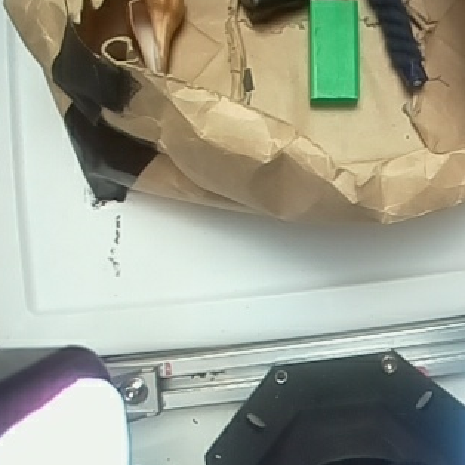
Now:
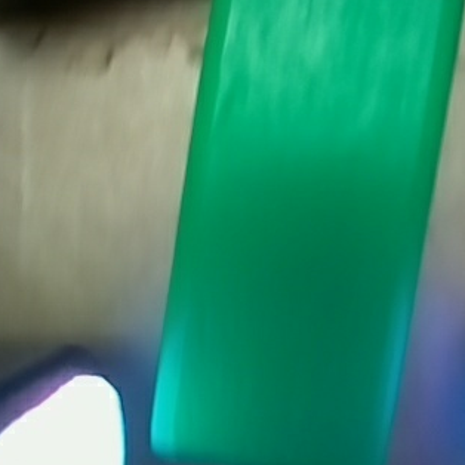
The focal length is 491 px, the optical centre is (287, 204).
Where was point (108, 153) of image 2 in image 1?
[285, 51]
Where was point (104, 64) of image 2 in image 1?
[280, 32]
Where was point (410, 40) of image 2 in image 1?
[347, 14]
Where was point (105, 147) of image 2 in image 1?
[284, 49]
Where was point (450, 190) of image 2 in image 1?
[363, 47]
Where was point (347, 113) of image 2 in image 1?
[338, 28]
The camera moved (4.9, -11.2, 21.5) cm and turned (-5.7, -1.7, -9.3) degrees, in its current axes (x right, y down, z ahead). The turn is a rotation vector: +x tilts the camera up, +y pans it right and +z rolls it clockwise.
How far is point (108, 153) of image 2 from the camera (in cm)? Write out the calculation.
Same point in image 1: (285, 51)
Lens distortion: small
With the camera's turn undone = (285, 51) rotated by (5.7, 1.7, 9.3) degrees = (329, -1)
Disparity in x = 329 - 108 = 221 px
Pixels from centre = 329 - 287 = 42 px
Depth = (focal length × move right - pixels from centre × move ahead) / disparity = (491 × 4.9 - 42 × 21.5) / 221 = (2405.9 - 903) / 221 = 1502.9 / 221 = 6.8 cm
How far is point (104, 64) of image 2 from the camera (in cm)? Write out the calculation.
Same point in image 1: (280, 32)
Lens distortion: small
With the camera's turn undone = (280, 32) rotated by (5.7, 1.7, 9.3) degrees = (328, -23)
Disparity in x = 328 - 104 = 224 px
Pixels from centre = 328 - 287 = 41 px
Depth = (focal length × move right - pixels from centre × move ahead) / disparity = (491 × 4.9 - 41 × 21.5) / 224 = (2405.9 - 881.5) / 224 = 1524.4 / 224 = 6.8 cm
